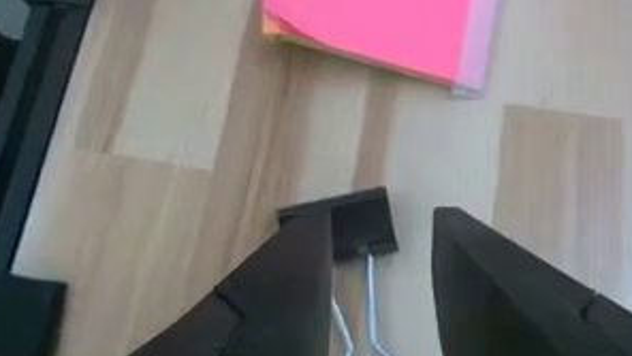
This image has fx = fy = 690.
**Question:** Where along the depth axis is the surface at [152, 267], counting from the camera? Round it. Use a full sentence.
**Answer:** The distance between the lens and the surface at [152, 267] is 21 cm.

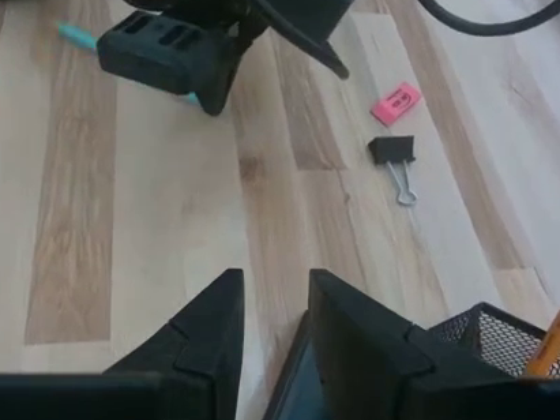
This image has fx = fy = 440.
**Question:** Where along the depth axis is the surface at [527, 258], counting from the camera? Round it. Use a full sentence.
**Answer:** The distance between the lens and the surface at [527, 258] is 35 cm.

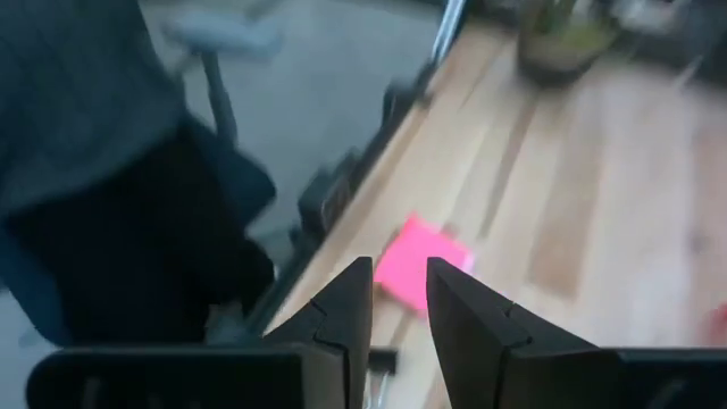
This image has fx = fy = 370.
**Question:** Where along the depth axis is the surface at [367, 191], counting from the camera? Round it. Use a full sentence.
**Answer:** The distance between the lens and the surface at [367, 191] is 40 cm.

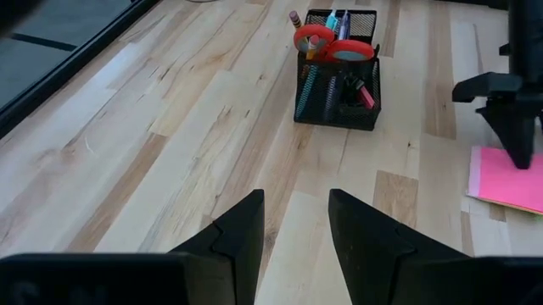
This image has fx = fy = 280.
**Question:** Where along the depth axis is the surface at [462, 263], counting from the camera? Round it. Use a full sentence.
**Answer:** The distance between the lens and the surface at [462, 263] is 4 cm.

